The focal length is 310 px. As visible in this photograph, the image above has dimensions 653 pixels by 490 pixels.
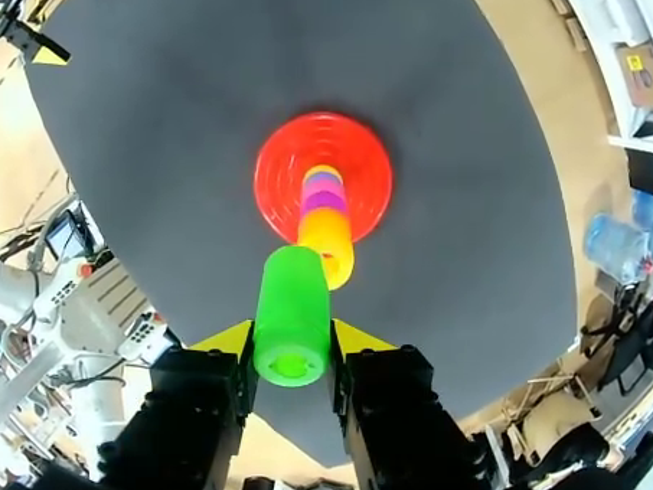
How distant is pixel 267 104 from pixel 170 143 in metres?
0.144

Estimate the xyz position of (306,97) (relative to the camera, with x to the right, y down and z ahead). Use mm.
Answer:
(-23, -180, 342)

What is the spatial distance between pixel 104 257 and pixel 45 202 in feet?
2.717

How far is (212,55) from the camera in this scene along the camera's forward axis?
31.6cm

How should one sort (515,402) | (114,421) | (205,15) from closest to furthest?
1. (205,15)
2. (114,421)
3. (515,402)

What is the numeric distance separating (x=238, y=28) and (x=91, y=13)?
0.920ft

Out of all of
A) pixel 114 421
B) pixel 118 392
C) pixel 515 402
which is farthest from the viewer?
pixel 515 402

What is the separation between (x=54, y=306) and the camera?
16.03 inches

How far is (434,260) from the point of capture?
16.60 inches

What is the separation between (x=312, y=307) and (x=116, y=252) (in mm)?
457

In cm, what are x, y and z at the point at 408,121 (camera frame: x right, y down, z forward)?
(10.6, -15.3, 35.3)

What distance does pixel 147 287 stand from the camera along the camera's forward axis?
43.8cm

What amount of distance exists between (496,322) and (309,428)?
41.9 centimetres

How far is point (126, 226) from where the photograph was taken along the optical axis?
1.311ft

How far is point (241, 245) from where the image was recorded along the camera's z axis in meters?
0.412

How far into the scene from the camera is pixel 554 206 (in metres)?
0.393

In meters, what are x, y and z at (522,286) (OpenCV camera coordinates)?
(0.336, 0.078, 0.442)

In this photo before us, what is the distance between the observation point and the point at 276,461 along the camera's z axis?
1.614 meters

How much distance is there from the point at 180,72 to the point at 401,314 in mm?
472

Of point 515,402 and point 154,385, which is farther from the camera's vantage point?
point 515,402

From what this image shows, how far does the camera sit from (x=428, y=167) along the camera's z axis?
1.230 feet
